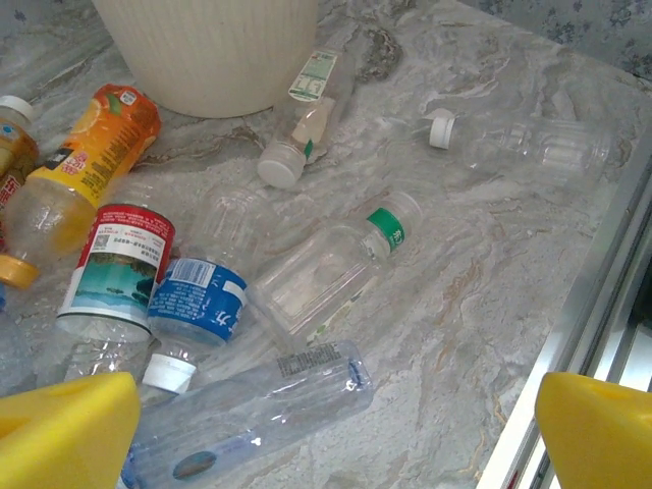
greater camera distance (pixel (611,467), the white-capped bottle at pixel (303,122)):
the white-capped bottle at pixel (303,122)
